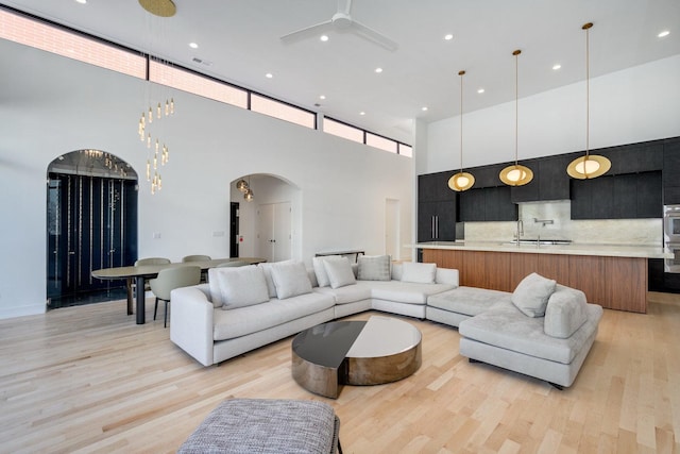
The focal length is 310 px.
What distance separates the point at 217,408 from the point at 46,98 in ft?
18.7

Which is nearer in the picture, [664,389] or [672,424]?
[672,424]

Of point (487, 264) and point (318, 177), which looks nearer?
point (487, 264)

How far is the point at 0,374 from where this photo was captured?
2.68 meters

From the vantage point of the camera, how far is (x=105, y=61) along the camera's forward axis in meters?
5.26

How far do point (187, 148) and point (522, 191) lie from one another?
7.23 m

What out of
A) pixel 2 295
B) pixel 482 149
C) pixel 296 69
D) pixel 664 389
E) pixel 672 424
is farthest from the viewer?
pixel 482 149

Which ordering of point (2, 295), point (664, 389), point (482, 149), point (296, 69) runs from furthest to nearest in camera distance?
point (482, 149)
point (296, 69)
point (2, 295)
point (664, 389)

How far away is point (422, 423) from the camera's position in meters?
2.04

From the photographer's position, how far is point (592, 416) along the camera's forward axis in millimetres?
2109

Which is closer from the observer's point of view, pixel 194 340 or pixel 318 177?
pixel 194 340

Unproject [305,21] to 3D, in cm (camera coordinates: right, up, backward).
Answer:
(-53, 315, -471)

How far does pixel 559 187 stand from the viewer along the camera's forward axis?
645 centimetres

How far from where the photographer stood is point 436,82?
6605mm

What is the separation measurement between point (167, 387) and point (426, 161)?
8.36m

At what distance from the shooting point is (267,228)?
940 centimetres

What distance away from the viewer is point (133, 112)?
5.34 m

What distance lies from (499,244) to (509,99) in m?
3.81

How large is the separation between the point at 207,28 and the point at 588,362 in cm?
658

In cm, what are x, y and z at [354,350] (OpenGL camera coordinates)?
(12, -105, -261)

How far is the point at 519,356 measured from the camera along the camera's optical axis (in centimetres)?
260

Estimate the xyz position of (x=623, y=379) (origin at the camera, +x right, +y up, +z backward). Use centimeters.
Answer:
(239, -128, -259)

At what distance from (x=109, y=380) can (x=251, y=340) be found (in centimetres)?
118
